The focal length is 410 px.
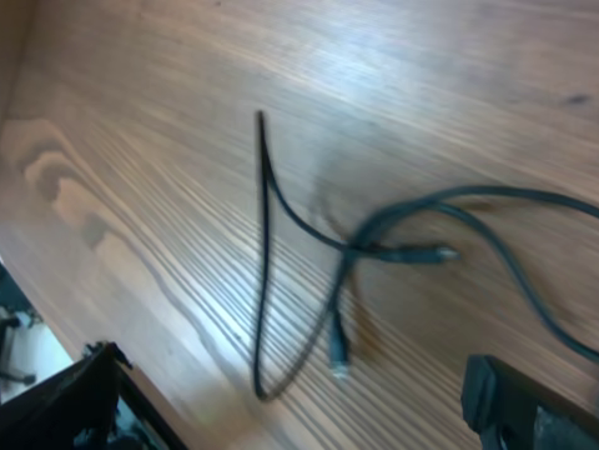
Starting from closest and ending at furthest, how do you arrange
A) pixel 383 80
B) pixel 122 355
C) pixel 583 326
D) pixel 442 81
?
pixel 583 326 → pixel 442 81 → pixel 383 80 → pixel 122 355

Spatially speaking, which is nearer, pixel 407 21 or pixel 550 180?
pixel 550 180

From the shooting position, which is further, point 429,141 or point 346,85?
point 346,85

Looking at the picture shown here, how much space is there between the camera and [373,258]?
0.995 feet

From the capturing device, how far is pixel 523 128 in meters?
0.256

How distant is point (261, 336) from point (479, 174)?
21.9 centimetres

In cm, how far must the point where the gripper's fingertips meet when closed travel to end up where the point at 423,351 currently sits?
21.3

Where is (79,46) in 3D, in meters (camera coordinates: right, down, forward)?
(-0.294, -0.237, 0.533)

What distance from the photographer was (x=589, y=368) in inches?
9.16

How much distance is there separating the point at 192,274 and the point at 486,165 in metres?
0.280

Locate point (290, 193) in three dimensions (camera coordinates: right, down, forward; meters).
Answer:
(-0.008, -0.027, 0.346)

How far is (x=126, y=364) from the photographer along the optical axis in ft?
1.470

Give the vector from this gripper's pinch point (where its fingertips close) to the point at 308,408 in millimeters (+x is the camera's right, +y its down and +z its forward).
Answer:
(9, 113, 232)

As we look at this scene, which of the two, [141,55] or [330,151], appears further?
[141,55]

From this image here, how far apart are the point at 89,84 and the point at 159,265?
270 millimetres

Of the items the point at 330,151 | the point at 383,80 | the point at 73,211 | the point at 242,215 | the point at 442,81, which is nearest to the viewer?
the point at 442,81

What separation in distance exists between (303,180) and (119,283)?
0.871 ft

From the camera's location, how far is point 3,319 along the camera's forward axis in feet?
6.809

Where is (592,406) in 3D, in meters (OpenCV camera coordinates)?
(0.168, 0.104, 0.231)

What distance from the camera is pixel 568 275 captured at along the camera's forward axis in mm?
240

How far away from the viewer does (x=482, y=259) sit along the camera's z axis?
0.265m

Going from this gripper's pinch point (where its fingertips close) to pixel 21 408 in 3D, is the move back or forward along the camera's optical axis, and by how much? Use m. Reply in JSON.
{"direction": "back", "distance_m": 0.031}

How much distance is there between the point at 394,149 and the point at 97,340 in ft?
1.339

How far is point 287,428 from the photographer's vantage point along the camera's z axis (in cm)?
33.7

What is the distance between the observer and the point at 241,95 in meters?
0.380

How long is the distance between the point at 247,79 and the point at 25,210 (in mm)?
427

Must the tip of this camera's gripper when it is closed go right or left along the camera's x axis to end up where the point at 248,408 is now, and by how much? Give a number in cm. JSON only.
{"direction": "left", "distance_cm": 4.4}
